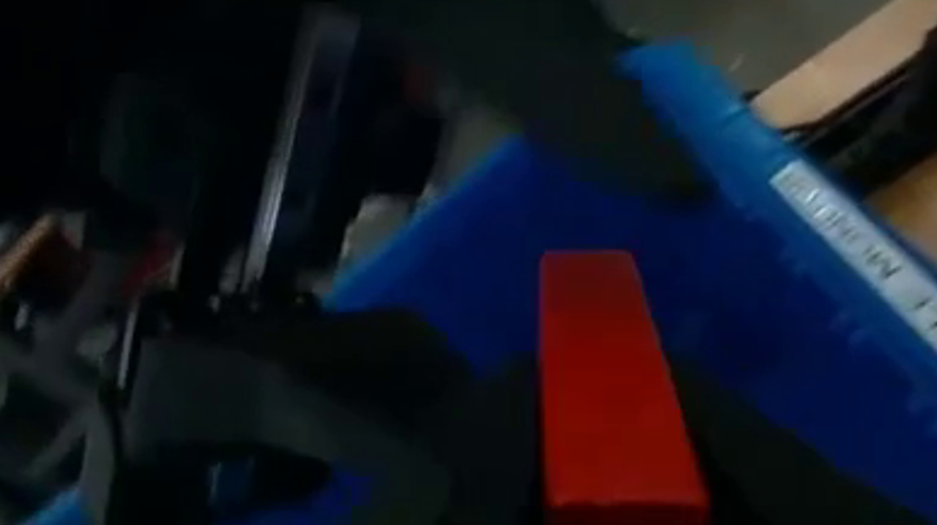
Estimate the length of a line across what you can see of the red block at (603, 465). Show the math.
Physical span ≈ 1.5 cm
Endpoints: (541, 466), (699, 465)
Apparent span = √((699 - 541)² + (466 - 465)²) = 158 px
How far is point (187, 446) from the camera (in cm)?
14.9
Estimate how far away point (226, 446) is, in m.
0.147
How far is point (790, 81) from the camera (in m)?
0.633
